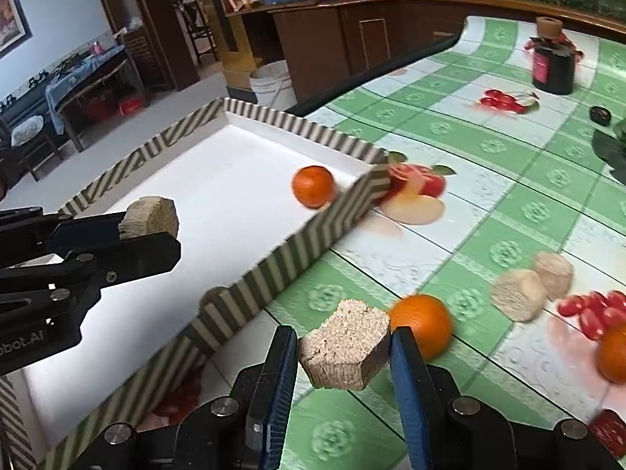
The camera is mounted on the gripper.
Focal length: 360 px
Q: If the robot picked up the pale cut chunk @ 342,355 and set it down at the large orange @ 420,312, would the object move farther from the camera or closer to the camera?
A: Farther.
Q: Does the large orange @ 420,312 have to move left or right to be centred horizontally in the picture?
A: Left.
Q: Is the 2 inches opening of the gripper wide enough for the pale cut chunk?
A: Yes.
